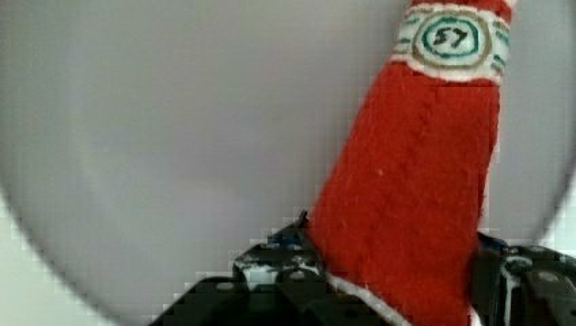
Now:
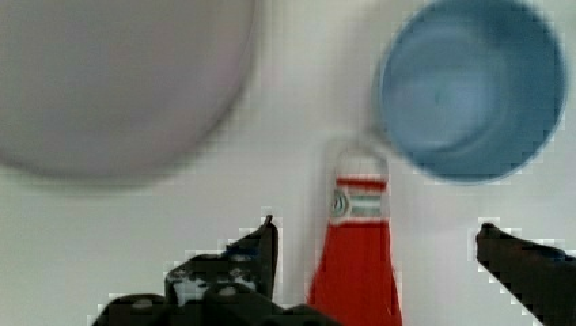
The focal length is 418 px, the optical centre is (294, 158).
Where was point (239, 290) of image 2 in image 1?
on the gripper
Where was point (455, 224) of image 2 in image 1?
out of view
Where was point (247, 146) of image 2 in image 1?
out of view
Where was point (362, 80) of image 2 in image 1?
out of view
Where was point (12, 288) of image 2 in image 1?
out of view
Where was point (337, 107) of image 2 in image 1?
out of view
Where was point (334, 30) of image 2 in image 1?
out of view
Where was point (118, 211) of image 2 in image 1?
out of view
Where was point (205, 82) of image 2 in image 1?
out of view
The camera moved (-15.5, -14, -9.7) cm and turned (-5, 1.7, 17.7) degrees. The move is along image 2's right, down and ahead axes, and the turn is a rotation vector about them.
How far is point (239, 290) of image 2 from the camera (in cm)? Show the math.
In image 1: it moves with the camera, so can't triangulate
Depth by eye ≈ 10.0 cm
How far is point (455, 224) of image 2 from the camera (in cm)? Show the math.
In image 1: out of view, so can't triangulate
Depth by eye ≈ 27.3 cm
